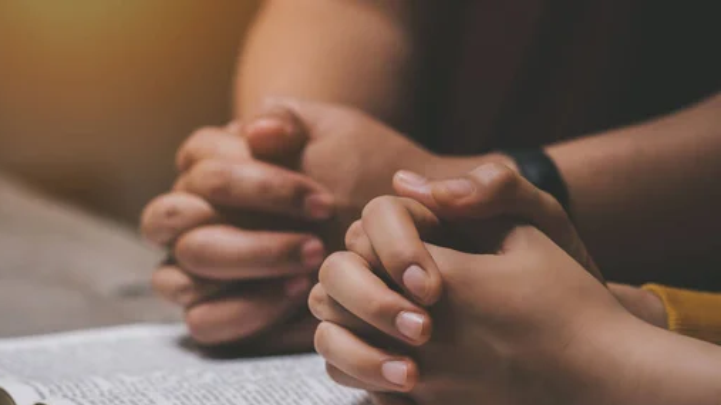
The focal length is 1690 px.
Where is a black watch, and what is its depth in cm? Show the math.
Pixel: (541, 172)
Opposite edges: (508, 149), (569, 201)
Span in the image = sqrt((569 - 508)^2 + (201 - 149)^2) = 80 px
True span: about 3.7 cm
Depth = focal length * true span / span in the image = 1690 * 3.7 / 80 = 78.2 cm
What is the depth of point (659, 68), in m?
0.957
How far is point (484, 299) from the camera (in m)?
0.645
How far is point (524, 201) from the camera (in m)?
0.655
